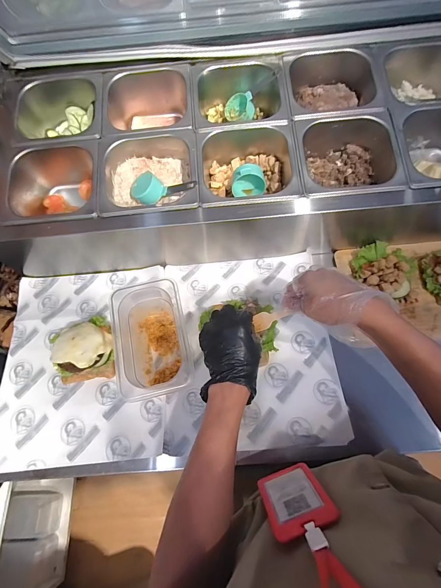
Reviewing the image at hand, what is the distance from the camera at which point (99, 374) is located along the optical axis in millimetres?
556

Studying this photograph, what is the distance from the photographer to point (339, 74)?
62.4 centimetres

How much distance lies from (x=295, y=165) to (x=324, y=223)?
14.7cm

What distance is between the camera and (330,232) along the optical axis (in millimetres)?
630

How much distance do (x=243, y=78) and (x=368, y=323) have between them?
56.4cm

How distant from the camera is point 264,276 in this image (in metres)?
0.626

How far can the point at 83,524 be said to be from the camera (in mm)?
1163

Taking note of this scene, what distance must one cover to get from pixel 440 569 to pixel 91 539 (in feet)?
4.450

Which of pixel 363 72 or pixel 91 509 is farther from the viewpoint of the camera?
pixel 91 509

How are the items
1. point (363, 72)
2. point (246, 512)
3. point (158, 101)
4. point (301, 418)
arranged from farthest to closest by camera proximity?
point (158, 101), point (363, 72), point (301, 418), point (246, 512)

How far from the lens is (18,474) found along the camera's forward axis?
50.8 centimetres

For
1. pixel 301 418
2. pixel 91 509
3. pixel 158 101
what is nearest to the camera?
pixel 301 418

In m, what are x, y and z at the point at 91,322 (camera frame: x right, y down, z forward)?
(-0.244, 0.054, 0.579)

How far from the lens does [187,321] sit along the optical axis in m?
0.599

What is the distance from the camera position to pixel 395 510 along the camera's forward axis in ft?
0.908

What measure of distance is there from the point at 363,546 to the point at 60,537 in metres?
1.238

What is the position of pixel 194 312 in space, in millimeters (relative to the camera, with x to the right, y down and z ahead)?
(-52, 37, 605)

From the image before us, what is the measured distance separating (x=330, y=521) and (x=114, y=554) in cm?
127.0

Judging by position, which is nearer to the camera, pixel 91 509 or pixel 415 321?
pixel 415 321

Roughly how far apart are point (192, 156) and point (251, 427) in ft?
1.587

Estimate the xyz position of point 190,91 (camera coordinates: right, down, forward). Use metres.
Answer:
(-0.057, -0.386, 0.580)

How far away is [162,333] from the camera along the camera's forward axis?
0.566m

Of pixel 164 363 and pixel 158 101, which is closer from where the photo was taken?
pixel 164 363
